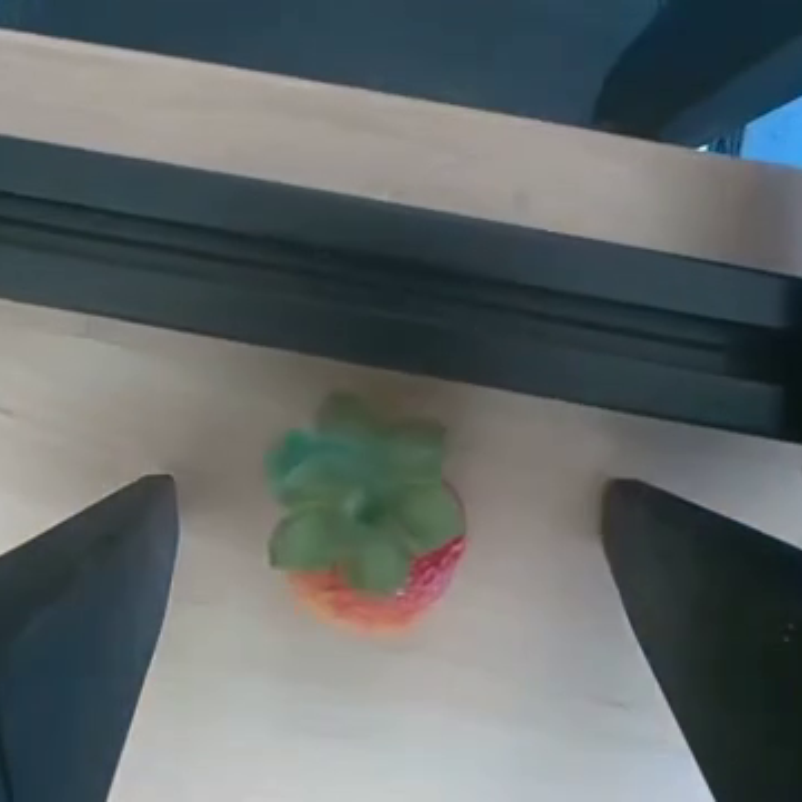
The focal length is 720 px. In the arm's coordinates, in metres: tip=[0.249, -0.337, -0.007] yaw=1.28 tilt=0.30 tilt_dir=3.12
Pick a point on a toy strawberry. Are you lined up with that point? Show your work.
Toy strawberry: at (368, 535)
Going straight down, the gripper lands at: (406, 524)
Gap right in the image ≈ -0.006 m
Gap up in the image ≈ 0.001 m
Image right, in the arm's axes = (cos(yaw), sin(yaw)) = (cos(1.28), sin(1.28)) = (0.287, 0.958)
Image up, in the arm's axes = (-sin(yaw), cos(yaw)) = (-0.958, 0.287)
Move = gap right × image right + gap up × image up = -0.006 × (0.287, 0.958) + 0.001 × (-0.958, 0.287) = (-0.003, -0.005) m
Goal = tip + move = (0.249, -0.337) + (-0.003, -0.005) = (0.246, -0.342) m
Length of the move = √((-0.003)² + (-0.005)²) = 0.006 m
Lined up (within 0.02 m)? 0.006 < 0.02, so yes
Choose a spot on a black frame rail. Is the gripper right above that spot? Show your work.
Black frame rail: at (199, 235)
Going straight down, the gripper lands at: (406, 524)
Gap right in the image ≈ -0.025 m
Gap up in the image ≈ 0.039 m
Image right, in the arm's axes = (cos(yaw), sin(yaw)) = (cos(1.28), sin(1.28)) = (0.287, 0.958)
Image up, in the arm's axes = (-sin(yaw), cos(yaw)) = (-0.958, 0.287)
Move = gap right × image right + gap up × image up = -0.025 × (0.287, 0.958) + 0.039 × (-0.958, 0.287) = (-0.045, -0.013) m
Goal = tip + move = (0.249, -0.337) + (-0.045, -0.013) = (0.204, -0.350) m
Length of the move = √((-0.045)² + (-0.013)²) = 0.047 m
Lined up (within 0.02 m)? 0.047 ≥ 0.02, so no
